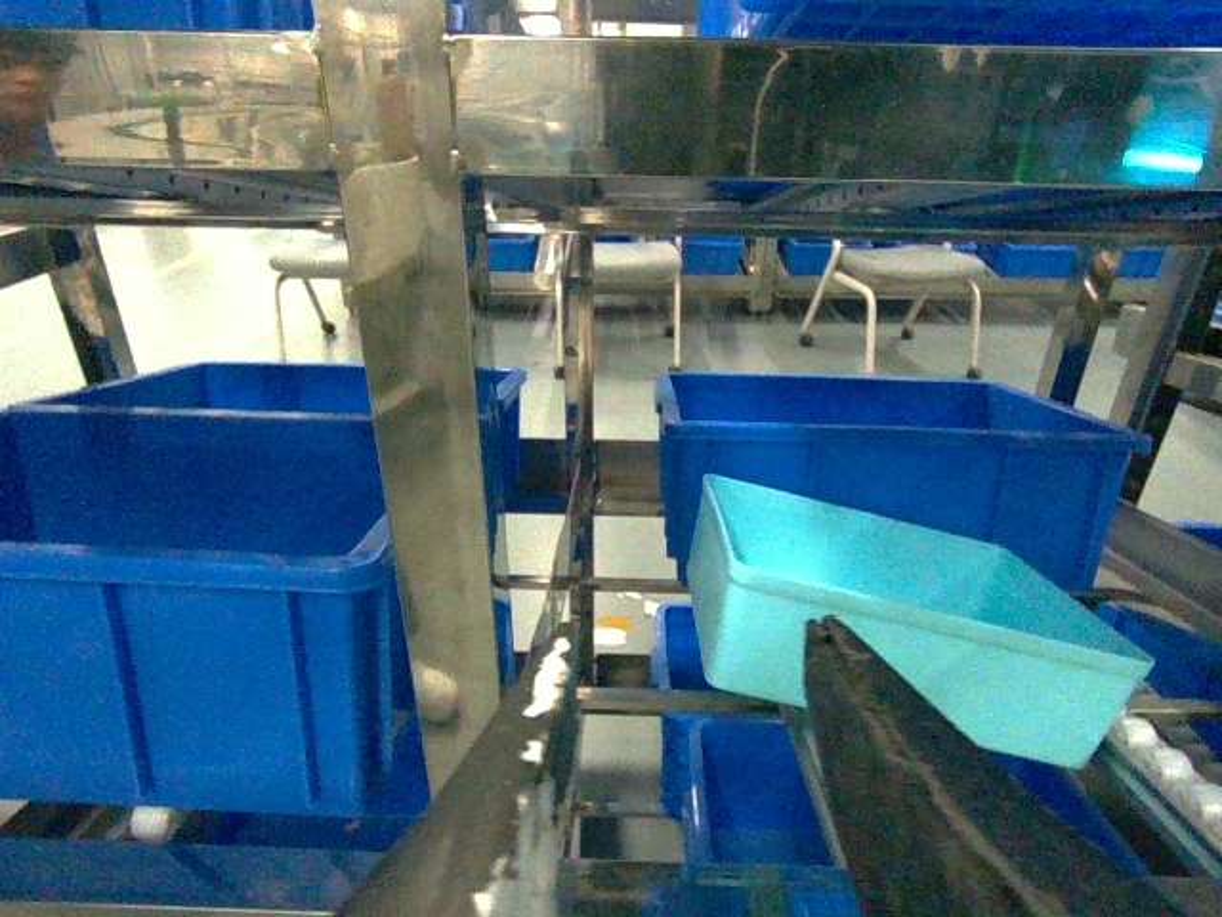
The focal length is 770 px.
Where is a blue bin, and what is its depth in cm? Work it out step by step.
Pixel: (995, 463)
Opposite edges: (661, 471), (1117, 489)
Apparent size = sqrt((1117 - 661)^2 + (489 - 471)^2) = 456 px
True size ≈ 46.5 cm
Distance from the camera = focal length * true size / apparent size = 770 * 46.5 / 456 = 78.5 cm
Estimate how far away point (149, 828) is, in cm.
45.3
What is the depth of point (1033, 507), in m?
0.79
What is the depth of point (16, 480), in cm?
75.4
